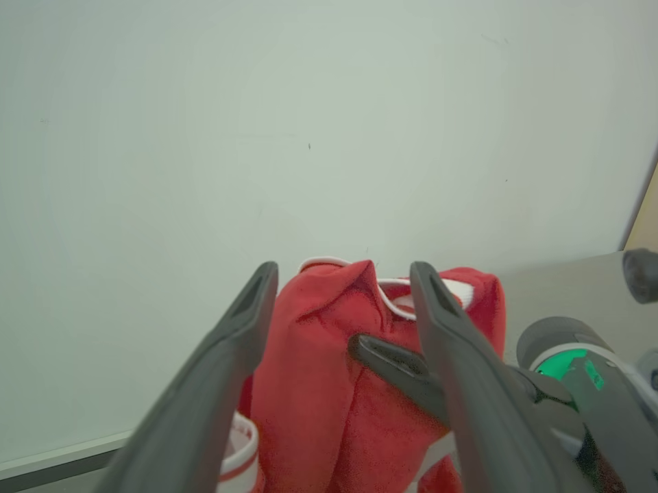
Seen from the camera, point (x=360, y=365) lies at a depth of 172 mm.
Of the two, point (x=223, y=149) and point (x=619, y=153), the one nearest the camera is point (x=223, y=149).
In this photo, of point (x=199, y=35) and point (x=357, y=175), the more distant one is point (x=357, y=175).
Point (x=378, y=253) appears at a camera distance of 721 mm.
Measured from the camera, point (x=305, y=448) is 163 mm away.
